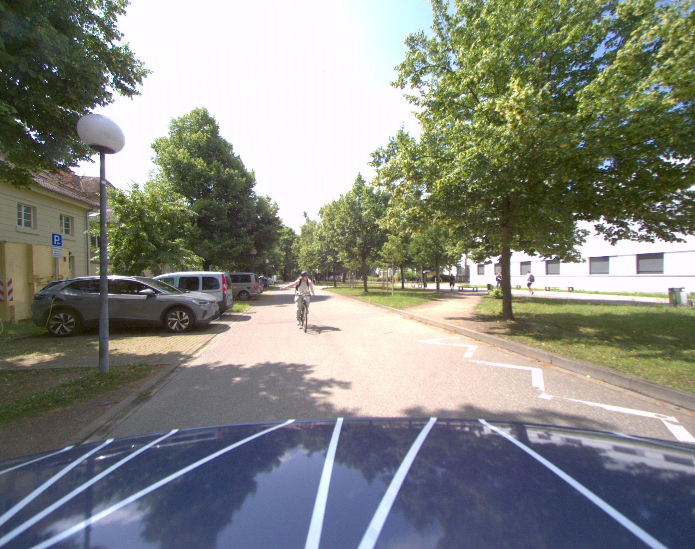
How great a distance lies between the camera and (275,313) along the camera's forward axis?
1303 cm

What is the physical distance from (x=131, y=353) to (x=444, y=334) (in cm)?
748

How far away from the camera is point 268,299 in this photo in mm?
21586

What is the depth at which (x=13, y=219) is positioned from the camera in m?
16.8

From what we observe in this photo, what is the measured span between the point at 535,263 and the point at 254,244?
2790 cm

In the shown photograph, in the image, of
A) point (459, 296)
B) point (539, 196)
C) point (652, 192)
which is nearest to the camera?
point (652, 192)

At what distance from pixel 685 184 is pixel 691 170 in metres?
0.27

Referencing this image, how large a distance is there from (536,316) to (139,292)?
13578 mm

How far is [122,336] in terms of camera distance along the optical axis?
25.8 ft

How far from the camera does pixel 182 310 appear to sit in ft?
25.0

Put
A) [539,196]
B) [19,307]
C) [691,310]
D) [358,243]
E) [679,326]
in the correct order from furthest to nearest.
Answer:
1. [358,243]
2. [691,310]
3. [19,307]
4. [679,326]
5. [539,196]

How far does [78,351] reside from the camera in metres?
6.23

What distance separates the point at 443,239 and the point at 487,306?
361 inches

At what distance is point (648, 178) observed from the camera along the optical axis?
5382 millimetres

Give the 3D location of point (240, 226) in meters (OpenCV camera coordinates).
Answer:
(-9.00, -4.01, 22.99)

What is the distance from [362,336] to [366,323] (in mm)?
1981

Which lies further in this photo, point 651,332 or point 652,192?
point 651,332

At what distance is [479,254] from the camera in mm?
14247

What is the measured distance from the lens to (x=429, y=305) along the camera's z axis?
13.6 meters

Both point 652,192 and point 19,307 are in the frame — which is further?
point 19,307

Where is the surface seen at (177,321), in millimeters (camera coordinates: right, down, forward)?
(-4745, 1324, 7541)

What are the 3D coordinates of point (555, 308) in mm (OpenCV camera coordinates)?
(9252, 1507, 12492)

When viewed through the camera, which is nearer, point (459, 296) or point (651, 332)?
point (651, 332)
